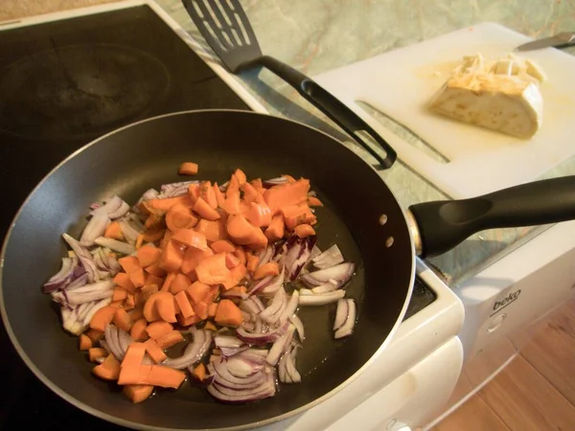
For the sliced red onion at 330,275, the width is 1.4 cm.
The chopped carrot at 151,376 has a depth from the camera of 39.5 cm.
